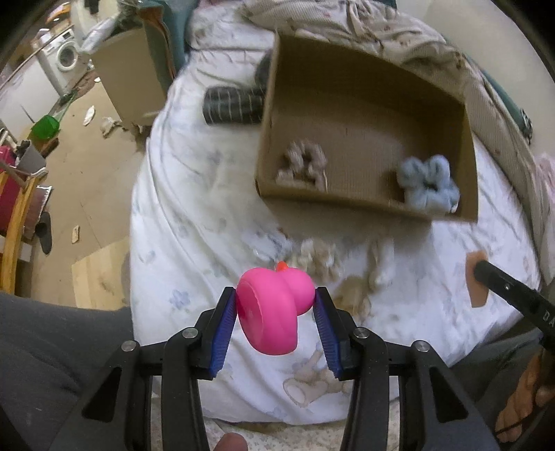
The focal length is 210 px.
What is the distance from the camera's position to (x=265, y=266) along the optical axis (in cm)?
23.0

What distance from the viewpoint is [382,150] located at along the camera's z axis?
0.887 feet

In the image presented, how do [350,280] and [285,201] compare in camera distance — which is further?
[285,201]

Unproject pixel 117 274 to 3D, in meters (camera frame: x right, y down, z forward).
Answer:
(-0.476, 0.117, 0.508)

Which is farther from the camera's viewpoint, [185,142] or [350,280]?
[185,142]

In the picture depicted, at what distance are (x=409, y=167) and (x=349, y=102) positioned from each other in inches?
5.21

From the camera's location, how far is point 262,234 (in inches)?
9.20

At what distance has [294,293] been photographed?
0.338 ft

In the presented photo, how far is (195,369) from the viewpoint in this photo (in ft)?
0.204

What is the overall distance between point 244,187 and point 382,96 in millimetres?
249

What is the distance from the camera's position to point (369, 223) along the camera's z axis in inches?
10.38

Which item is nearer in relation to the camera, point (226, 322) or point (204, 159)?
point (226, 322)

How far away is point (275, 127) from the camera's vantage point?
0.862 feet

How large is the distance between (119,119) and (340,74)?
1.291 meters

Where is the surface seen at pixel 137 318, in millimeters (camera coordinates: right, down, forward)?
(-159, 95, 197)

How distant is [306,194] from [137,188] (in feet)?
0.782

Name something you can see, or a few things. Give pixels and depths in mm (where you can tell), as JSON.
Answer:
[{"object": "cream scrunchie", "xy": [317, 262], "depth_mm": 204}, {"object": "cardboard box", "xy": [347, 205]}, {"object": "pink rubber duck", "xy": [274, 309], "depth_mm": 91}, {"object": "rolled white sock", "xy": [378, 267], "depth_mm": 230}, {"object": "dark striped roll", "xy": [232, 104], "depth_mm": 282}, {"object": "beige scrunchie", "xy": [302, 167], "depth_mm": 260}]

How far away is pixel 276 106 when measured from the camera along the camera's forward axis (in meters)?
0.261
